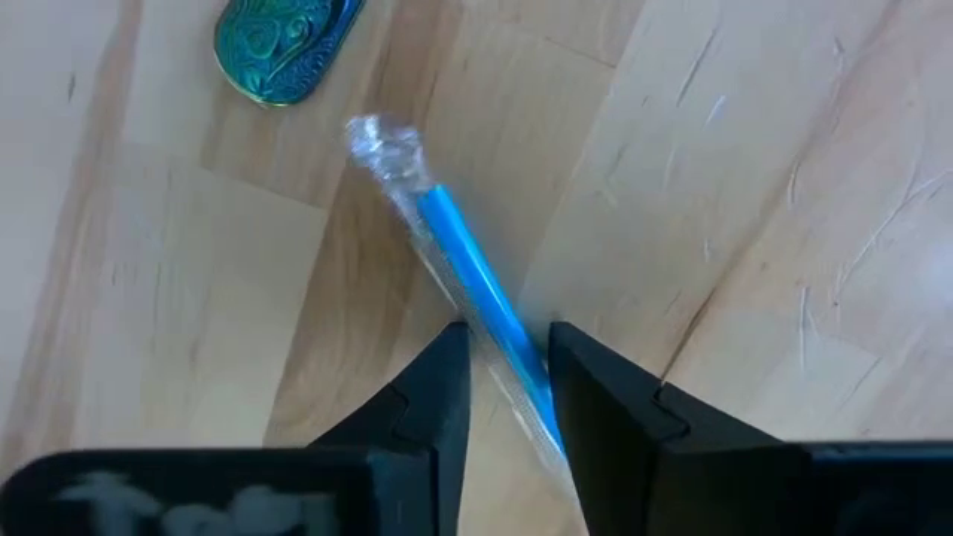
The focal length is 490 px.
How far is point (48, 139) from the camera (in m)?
0.095
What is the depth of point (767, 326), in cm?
10.6
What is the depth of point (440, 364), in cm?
8.3
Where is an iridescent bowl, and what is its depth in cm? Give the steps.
Location: (285, 43)
Edge pixels: (215, 52), (337, 52)
Apparent size = 337 − 215 = 122 px
True size ≈ 2.2 cm
Distance = focal length × true size ÷ apparent size = 490 × 2.2 ÷ 122 = 8.8 cm
